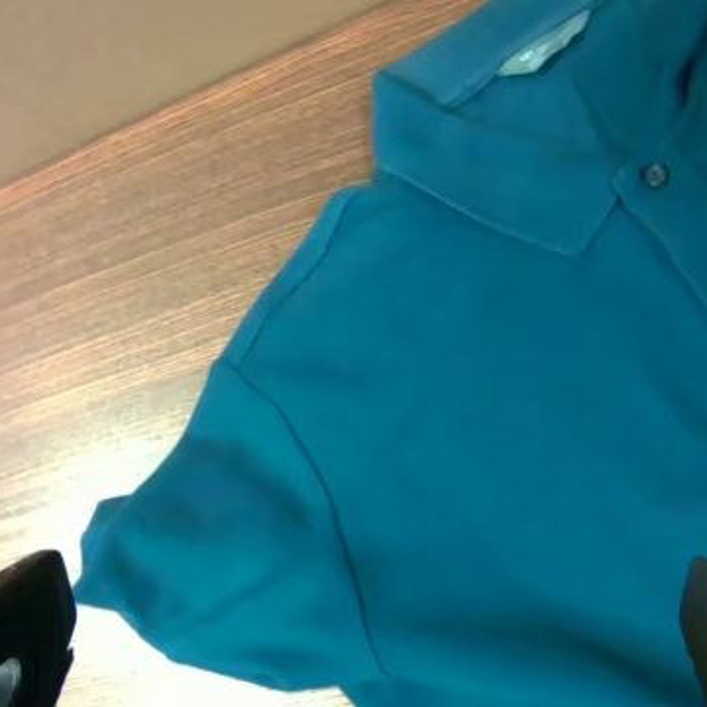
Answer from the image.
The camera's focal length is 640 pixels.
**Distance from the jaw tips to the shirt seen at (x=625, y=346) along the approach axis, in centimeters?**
18.5 cm from the fingertips.

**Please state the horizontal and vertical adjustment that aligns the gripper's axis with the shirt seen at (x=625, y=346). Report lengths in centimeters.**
You'd move 10.2 cm right and 4.4 cm down.

